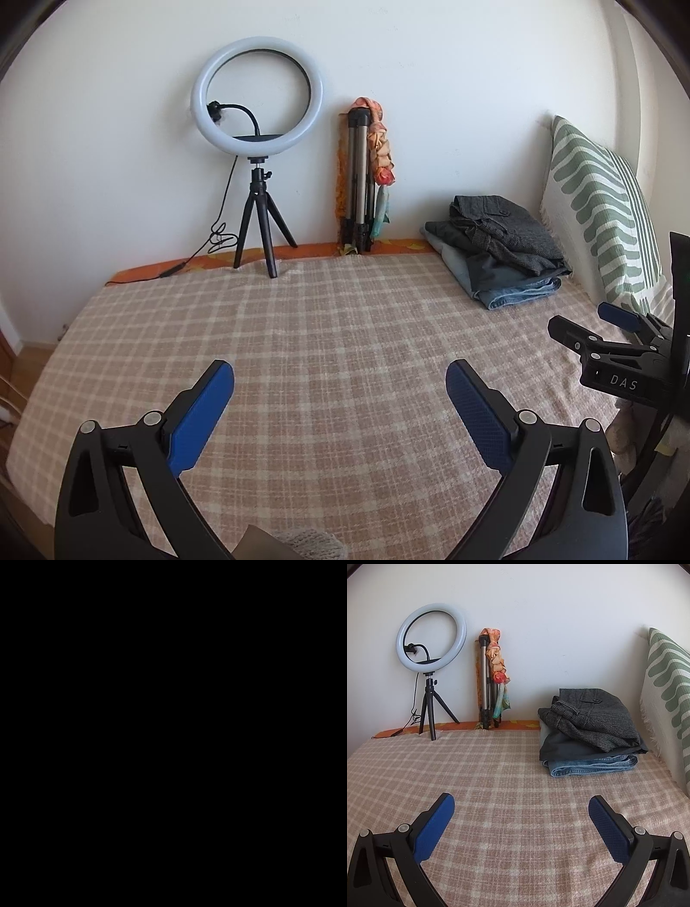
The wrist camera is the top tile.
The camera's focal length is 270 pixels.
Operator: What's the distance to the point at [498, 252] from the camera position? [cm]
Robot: 39.8 centimeters, roughly.
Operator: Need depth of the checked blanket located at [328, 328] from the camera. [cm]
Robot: 37.0 centimeters or so.
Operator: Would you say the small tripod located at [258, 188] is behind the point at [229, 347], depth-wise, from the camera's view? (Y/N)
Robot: Y
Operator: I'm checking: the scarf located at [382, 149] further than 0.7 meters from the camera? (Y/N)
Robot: N
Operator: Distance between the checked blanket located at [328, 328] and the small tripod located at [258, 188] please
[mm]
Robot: That's roughly 281 millimeters.
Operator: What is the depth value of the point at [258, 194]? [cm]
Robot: 44.8 centimeters.
